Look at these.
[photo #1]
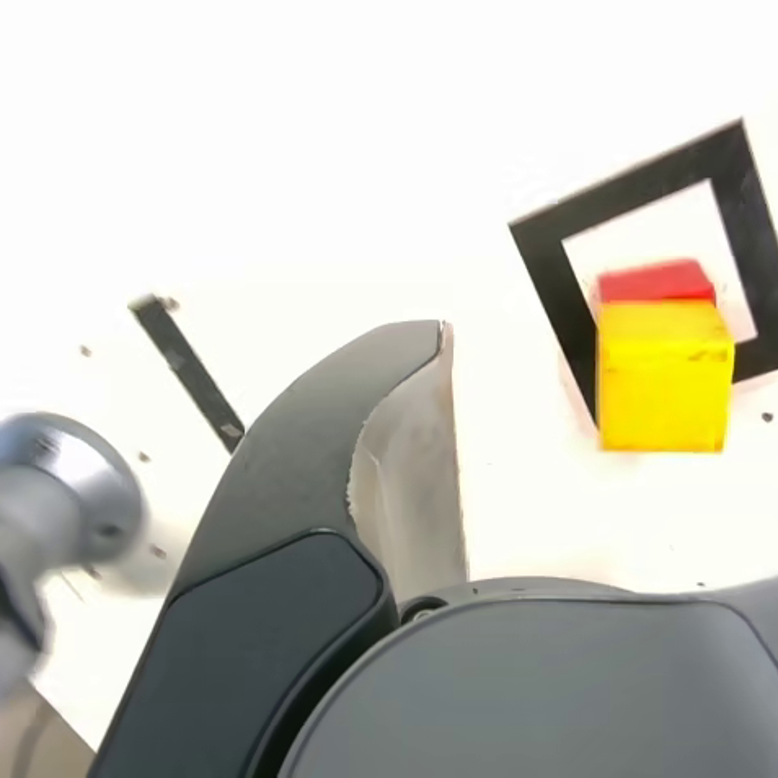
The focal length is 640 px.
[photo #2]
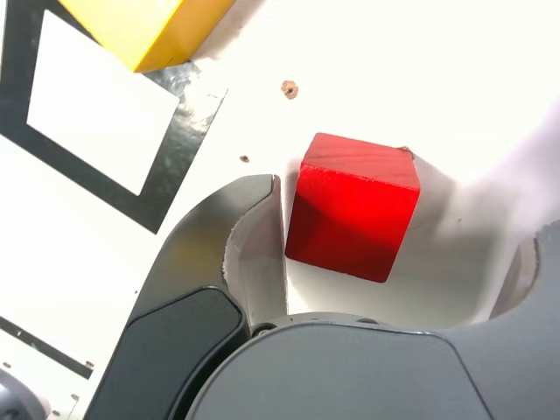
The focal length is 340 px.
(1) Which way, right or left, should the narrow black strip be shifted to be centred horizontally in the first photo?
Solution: right
